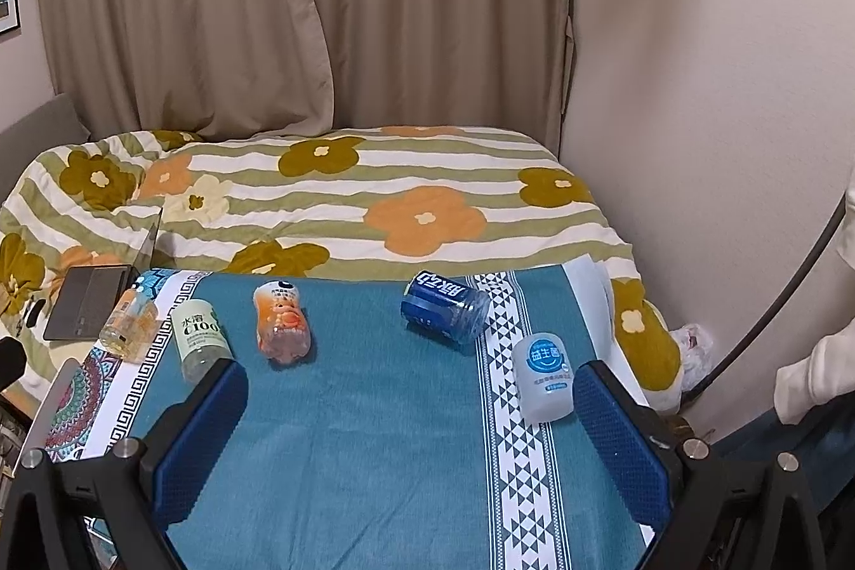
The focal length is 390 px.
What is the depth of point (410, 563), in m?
0.252
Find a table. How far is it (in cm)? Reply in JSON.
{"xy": [406, 488], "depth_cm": 31.0}
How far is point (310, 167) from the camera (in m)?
1.139
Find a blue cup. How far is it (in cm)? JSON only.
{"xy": [444, 307], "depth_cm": 41.5}
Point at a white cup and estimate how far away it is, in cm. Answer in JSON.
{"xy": [544, 377], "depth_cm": 33.6}
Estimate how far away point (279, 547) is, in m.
0.256
